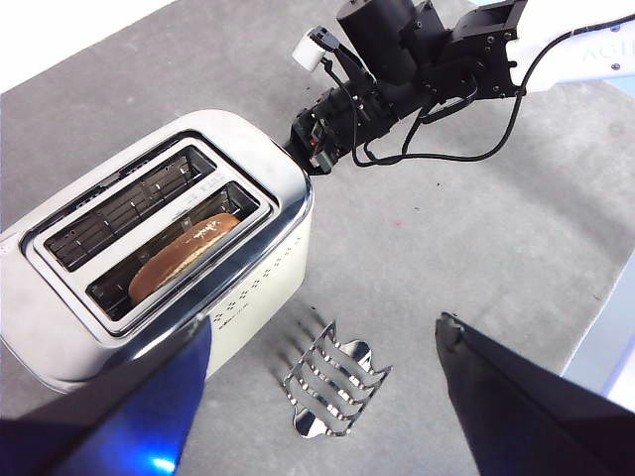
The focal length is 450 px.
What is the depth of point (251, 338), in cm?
49.8
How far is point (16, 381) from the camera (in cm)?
45.7
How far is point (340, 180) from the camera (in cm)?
61.1
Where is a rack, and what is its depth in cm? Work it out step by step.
Position in the image: (331, 382)
Endpoints: (297, 431), (360, 340)
Apparent size = sqrt((360 - 297)**2 + (431 - 340)**2) = 111 px
Real size ~ 11.6 cm
Depth = focal length * real size / apparent size = 450 * 11.6 / 111 = 47.0 cm
